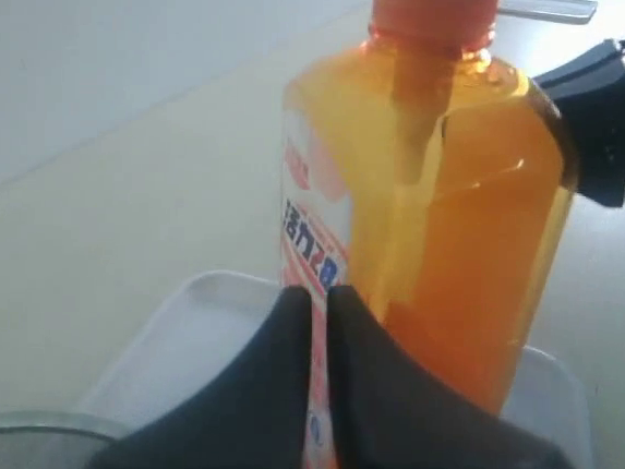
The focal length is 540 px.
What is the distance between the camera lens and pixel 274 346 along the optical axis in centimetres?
9.7

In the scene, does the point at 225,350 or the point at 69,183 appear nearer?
the point at 225,350

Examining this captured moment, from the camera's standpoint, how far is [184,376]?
0.32 metres

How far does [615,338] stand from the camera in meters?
0.35

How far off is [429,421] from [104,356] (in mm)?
297

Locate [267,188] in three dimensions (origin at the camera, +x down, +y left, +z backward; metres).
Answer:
(-0.042, 0.041, -0.488)

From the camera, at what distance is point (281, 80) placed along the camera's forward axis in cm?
71.7

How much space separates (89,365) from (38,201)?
20.5 centimetres

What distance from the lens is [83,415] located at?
29.0 cm

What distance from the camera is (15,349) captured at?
1.092 feet

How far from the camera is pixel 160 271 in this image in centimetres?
39.4

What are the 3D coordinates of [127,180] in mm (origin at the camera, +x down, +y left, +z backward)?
(-50, 170, -497)

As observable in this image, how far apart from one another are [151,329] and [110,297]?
1.82 inches

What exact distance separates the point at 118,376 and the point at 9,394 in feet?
0.19

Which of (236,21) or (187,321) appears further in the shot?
(236,21)

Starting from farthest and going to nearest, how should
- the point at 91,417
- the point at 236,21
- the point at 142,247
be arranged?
the point at 236,21 → the point at 142,247 → the point at 91,417

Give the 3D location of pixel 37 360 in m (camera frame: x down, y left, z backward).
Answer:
(0.073, 0.161, -0.327)

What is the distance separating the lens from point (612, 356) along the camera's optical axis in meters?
0.34

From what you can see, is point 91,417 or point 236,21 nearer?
point 91,417

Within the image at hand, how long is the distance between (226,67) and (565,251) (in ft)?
1.68

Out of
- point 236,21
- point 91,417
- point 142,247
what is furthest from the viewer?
point 236,21

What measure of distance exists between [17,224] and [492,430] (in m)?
0.45

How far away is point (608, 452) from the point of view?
285 millimetres
